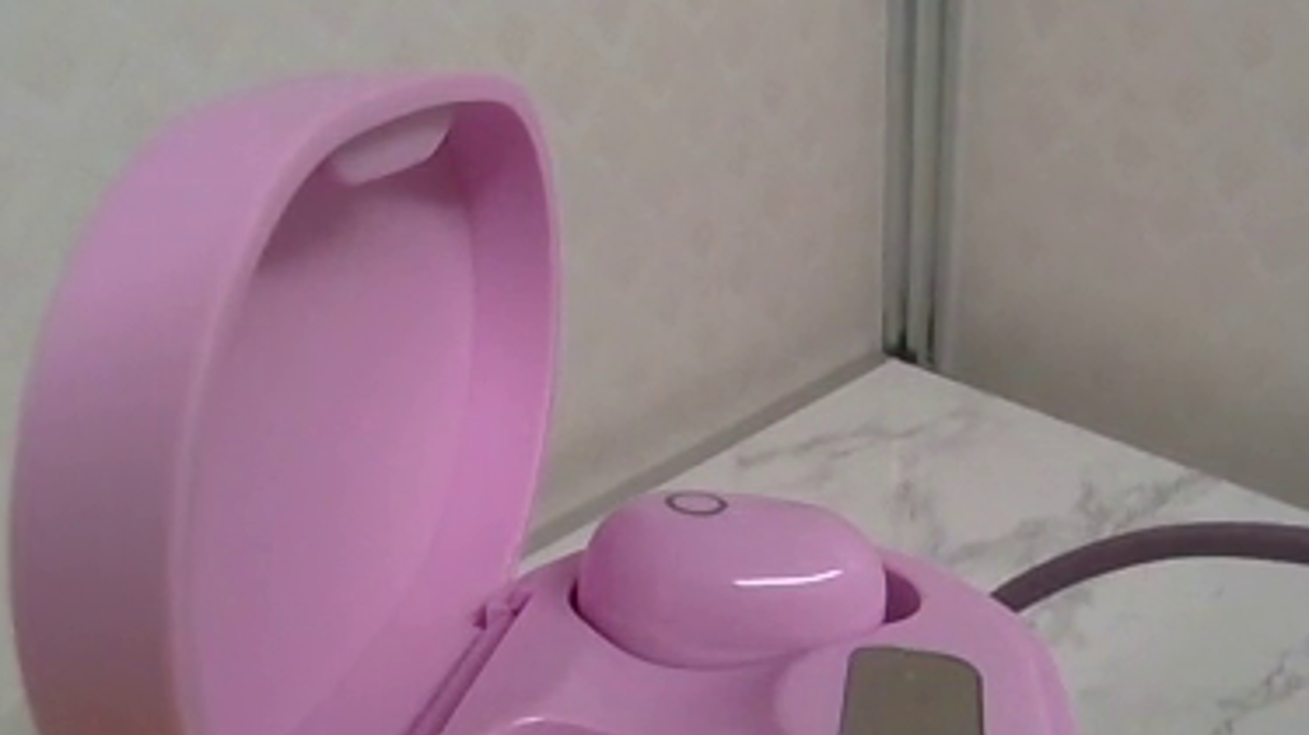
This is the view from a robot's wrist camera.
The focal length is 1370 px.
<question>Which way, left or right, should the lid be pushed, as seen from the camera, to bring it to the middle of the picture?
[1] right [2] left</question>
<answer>1</answer>
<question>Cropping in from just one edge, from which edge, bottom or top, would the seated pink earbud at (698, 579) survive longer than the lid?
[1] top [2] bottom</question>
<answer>1</answer>
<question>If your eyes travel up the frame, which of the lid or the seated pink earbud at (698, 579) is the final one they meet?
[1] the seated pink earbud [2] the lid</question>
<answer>2</answer>
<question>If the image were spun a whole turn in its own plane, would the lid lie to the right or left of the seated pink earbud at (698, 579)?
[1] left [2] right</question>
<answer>1</answer>
